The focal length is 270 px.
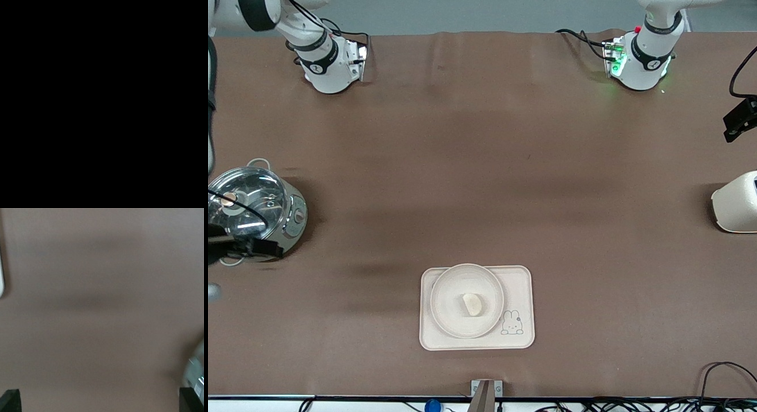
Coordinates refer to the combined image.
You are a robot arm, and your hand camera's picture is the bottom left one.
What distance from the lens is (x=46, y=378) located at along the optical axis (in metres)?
0.57

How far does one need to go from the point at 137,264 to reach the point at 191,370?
0.20 metres

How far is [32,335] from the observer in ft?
1.82

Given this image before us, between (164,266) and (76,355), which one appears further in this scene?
(76,355)

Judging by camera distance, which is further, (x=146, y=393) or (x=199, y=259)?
(x=146, y=393)

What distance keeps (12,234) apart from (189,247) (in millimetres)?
325

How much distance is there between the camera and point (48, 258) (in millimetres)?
504

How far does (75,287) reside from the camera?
1.667 ft

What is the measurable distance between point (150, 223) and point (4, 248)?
11.01 inches

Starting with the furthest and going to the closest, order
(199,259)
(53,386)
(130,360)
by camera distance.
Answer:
1. (53,386)
2. (130,360)
3. (199,259)

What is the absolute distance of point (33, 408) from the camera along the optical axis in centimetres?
60.3

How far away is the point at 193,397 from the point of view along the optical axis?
0.437 feet

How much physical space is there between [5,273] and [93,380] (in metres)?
0.27

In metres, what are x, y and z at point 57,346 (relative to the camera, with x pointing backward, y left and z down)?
(-0.550, 0.089, 0.072)

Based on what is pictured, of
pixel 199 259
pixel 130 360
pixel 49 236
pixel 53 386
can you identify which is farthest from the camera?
pixel 53 386

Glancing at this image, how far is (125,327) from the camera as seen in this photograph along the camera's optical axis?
1.667 feet

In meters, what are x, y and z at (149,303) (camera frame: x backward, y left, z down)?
(-0.486, -0.087, -0.012)

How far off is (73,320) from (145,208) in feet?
0.81

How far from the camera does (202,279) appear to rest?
45.4 centimetres

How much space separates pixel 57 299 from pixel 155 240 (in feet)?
0.71

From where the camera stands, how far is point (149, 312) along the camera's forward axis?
491 millimetres

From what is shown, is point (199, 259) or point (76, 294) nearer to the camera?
point (199, 259)

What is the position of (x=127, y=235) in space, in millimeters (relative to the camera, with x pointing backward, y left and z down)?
(-461, -46, -130)
